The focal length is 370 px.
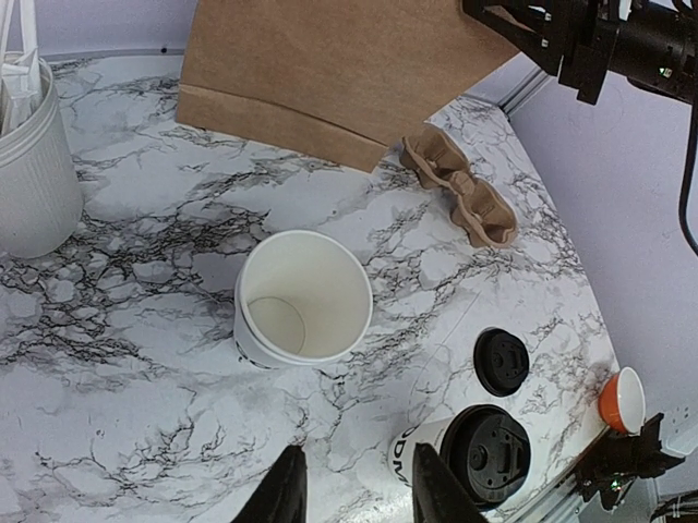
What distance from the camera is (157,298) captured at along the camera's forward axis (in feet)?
0.985

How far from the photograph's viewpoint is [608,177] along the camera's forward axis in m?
0.627

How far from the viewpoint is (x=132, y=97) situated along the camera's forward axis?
1.199ft

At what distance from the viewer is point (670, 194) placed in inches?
20.27

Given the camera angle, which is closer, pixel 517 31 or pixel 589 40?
pixel 589 40

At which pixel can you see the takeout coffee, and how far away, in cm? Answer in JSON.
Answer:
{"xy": [467, 458], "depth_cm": 23.1}

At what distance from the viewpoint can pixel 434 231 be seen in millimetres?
485

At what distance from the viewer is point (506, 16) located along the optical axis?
0.209m

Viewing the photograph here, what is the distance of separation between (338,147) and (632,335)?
0.679 m

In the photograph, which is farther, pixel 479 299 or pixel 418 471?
pixel 479 299

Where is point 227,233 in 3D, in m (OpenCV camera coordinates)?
(-0.129, -0.035, 0.356)

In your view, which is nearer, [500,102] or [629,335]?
[629,335]

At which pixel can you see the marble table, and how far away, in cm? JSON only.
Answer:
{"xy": [132, 414], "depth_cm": 25.1}

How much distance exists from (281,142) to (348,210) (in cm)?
11.6

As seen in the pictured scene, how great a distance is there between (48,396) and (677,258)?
925mm

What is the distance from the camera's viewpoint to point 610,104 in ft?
1.937

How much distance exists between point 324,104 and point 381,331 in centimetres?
24.7

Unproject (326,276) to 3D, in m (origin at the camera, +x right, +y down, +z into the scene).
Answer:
(-0.021, 0.006, 0.271)

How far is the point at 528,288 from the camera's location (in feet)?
1.737
